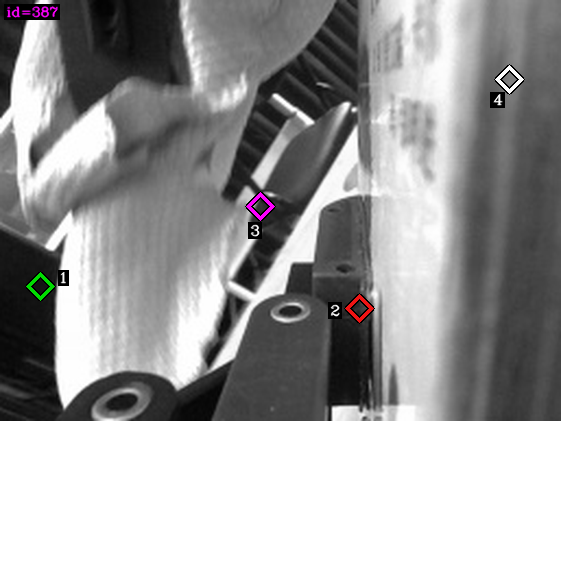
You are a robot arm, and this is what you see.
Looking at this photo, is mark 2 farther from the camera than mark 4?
yes
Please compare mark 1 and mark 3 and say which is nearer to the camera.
mark 3
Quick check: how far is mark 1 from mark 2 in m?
about 1.79 metres
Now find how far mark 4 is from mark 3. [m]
about 1.38 metres
